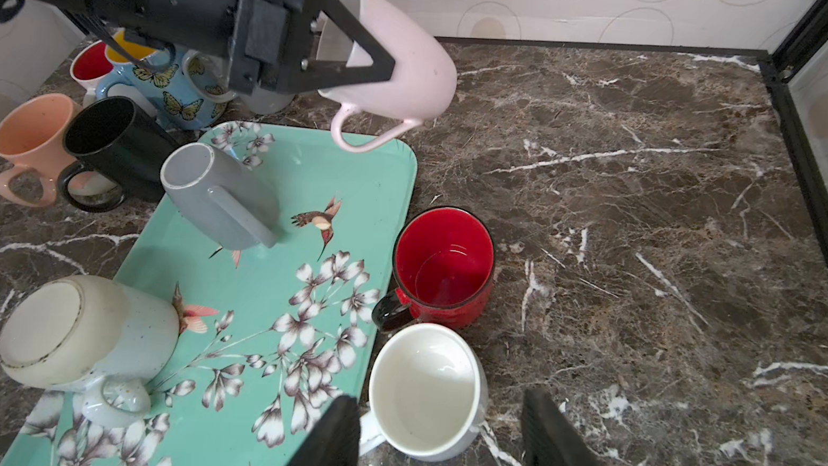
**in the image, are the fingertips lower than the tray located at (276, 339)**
yes

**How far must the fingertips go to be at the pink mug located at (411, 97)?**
23 cm

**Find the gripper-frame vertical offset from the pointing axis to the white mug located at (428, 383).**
14 cm down

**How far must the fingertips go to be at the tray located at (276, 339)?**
32 cm

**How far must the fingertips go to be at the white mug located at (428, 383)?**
19 cm

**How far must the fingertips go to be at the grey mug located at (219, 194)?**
33 cm

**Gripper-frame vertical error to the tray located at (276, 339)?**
19 cm down

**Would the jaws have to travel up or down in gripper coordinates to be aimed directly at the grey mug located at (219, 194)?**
down

